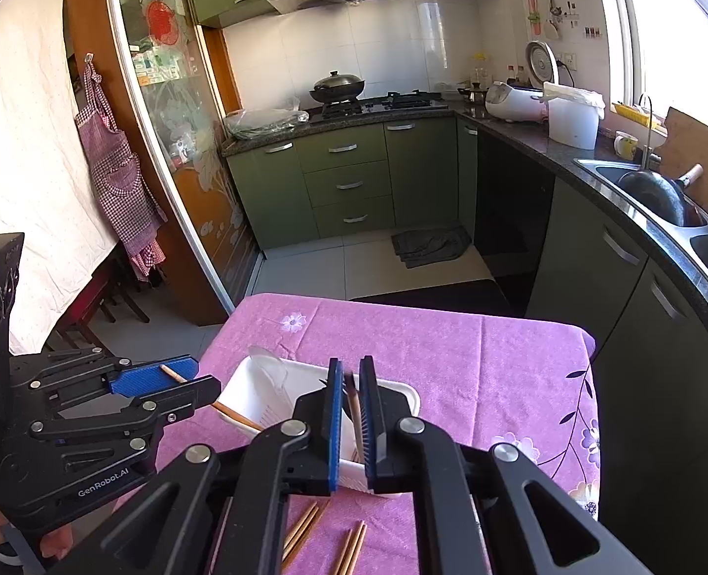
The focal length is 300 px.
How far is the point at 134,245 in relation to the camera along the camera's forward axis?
1.029 meters

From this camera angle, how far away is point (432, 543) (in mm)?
41

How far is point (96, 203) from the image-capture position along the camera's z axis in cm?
88.0

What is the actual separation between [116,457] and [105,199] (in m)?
1.267

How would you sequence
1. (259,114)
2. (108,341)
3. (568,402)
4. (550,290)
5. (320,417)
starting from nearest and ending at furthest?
(320,417) < (568,402) < (550,290) < (259,114) < (108,341)

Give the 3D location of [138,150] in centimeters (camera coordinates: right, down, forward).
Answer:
(-83.3, -54.5, 87.6)

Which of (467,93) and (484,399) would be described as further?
(467,93)

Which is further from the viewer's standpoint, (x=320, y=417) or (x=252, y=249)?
(x=252, y=249)

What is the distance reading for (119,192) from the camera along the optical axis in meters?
0.898

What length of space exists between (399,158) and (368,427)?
5.428 ft

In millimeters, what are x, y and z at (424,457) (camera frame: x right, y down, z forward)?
(18, 42, 65)

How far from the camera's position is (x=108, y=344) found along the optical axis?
1.593 m

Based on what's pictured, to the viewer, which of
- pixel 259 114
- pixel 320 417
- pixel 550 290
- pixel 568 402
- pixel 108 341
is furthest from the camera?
pixel 108 341

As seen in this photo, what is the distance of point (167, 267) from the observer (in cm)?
129.6

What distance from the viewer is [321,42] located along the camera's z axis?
1485 mm

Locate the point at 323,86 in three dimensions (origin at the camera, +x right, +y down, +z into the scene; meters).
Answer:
(-0.157, -1.090, 1.380)

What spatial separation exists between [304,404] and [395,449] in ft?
0.116

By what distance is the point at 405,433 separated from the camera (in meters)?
0.075

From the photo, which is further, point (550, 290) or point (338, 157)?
point (338, 157)

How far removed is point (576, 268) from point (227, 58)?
220.7cm

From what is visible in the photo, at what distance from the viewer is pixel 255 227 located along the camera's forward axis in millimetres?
1791

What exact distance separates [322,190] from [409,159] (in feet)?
1.698

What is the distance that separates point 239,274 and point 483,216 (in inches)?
52.12
